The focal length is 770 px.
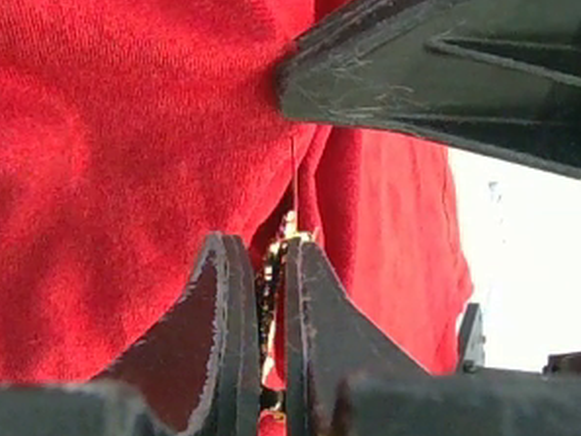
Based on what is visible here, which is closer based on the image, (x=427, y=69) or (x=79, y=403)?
(x=79, y=403)

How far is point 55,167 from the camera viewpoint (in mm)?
173

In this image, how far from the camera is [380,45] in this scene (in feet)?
0.53

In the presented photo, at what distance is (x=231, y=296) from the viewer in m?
0.11

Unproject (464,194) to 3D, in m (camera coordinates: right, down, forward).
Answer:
(0.149, -0.021, 0.661)

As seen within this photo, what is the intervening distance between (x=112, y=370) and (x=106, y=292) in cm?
10.8

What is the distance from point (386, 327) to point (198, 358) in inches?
14.03

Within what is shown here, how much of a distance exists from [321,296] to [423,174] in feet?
1.36

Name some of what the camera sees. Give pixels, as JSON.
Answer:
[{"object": "brooch", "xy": [274, 270]}]

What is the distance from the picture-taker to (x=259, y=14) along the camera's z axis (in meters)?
0.17

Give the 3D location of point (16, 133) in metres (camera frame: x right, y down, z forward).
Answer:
(-0.058, -0.018, 0.162)

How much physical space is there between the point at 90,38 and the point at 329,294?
8.5cm

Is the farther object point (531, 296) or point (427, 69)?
point (531, 296)

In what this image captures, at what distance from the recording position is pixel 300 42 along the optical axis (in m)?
0.17

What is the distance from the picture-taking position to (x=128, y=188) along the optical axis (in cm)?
19.0

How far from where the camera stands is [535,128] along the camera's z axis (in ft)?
0.60

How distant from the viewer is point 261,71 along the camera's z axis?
173 mm

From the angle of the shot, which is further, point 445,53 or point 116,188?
point 116,188
